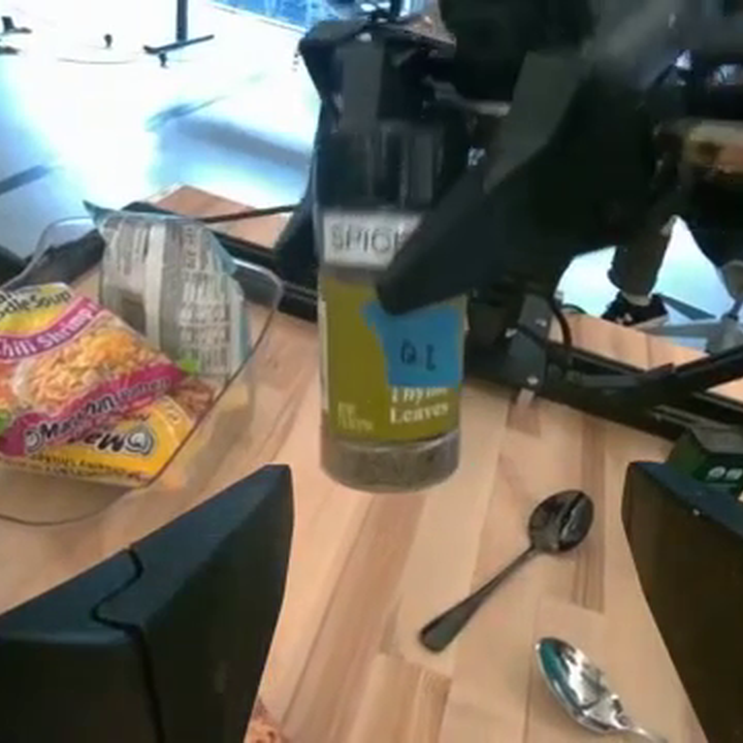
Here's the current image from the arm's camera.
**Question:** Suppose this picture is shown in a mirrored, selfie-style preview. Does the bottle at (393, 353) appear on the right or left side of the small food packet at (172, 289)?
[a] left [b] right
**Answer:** [a] left

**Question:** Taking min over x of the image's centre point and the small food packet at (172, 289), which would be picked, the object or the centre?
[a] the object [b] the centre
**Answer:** [a] the object

